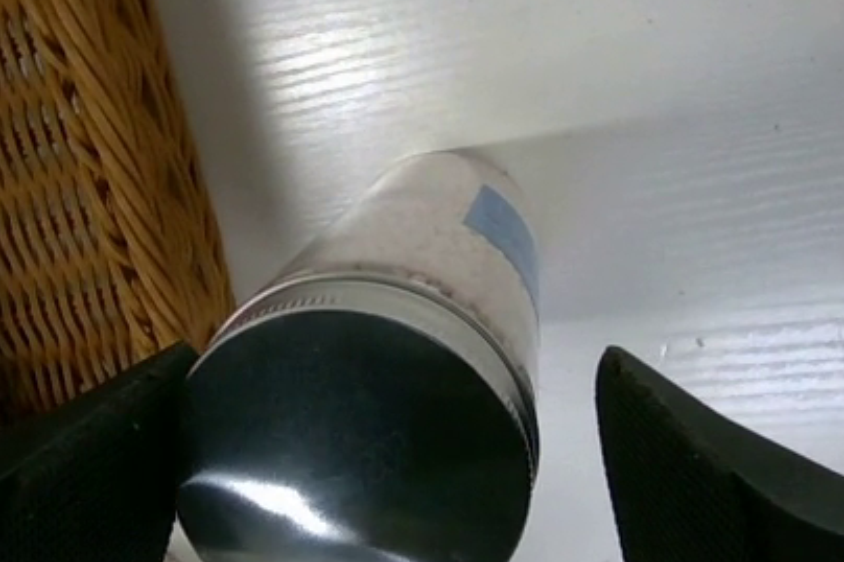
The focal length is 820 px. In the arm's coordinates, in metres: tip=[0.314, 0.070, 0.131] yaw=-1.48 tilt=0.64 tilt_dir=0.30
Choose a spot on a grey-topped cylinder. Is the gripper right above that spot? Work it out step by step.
Grey-topped cylinder: at (364, 435)
Going straight down, the gripper lands at: (395, 362)
Offset right in the image ≈ 0.002 m
Offset up in the image ≈ 0.002 m
Image right, in the arm's axes = (cos(yaw), sin(yaw)) = (cos(-1.48), sin(-1.48)) = (0.091, -0.996)
Image up, in the arm's axes = (-sin(yaw), cos(yaw)) = (0.996, 0.091)
Move = offset right · image right + offset up · image up = 0.002 · (0.091, -0.996) + 0.002 · (0.996, 0.091) = (0.002, -0.002) m
New position = tip + move = (0.314, 0.070) + (0.002, -0.002) = (0.316, 0.068) m
Distance to move = √(0.002² + (-0.002)²) = 0.003 m
Lined up (within 0.02 m)? 0.003 < 0.02, so yes
